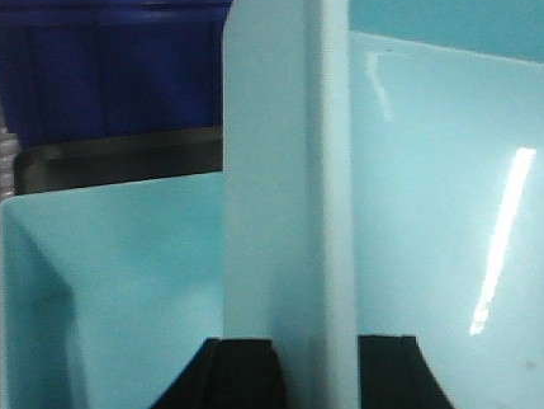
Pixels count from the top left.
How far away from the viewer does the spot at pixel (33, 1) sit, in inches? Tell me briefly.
The spot at pixel (33, 1) sits 25.2 in from the camera.
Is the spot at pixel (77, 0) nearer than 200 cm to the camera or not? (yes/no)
yes
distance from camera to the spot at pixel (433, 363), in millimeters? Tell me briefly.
The spot at pixel (433, 363) is at a depth of 191 mm.
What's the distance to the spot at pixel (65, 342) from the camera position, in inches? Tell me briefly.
Relative to the camera, the spot at pixel (65, 342) sits at a depth of 20.4 in.
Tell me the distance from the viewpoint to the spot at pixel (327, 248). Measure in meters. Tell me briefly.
The camera is separated from the spot at pixel (327, 248) by 0.102 m.
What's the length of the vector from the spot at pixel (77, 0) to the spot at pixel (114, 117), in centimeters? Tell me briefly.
The distance from the spot at pixel (77, 0) to the spot at pixel (114, 117) is 14.0 cm.
